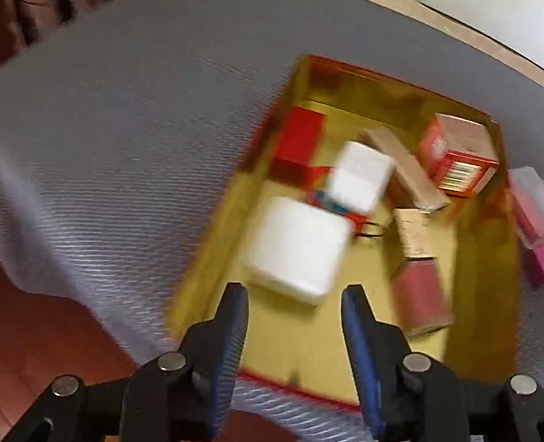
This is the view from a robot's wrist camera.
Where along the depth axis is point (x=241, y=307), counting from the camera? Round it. 4 inches
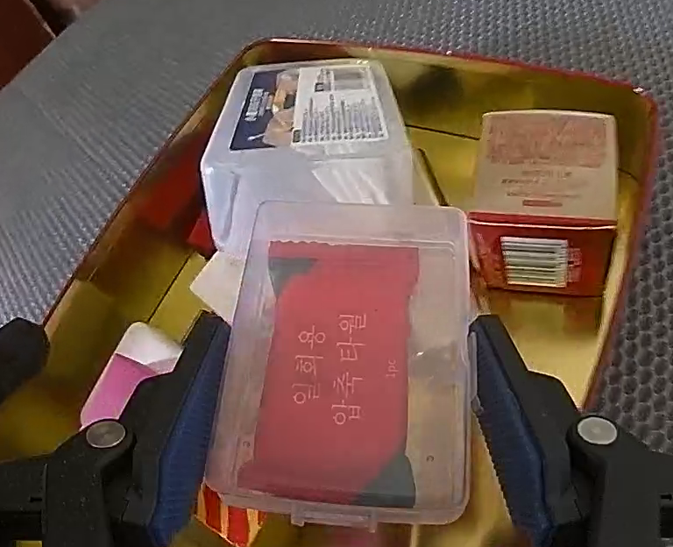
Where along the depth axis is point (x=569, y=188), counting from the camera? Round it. 5 inches
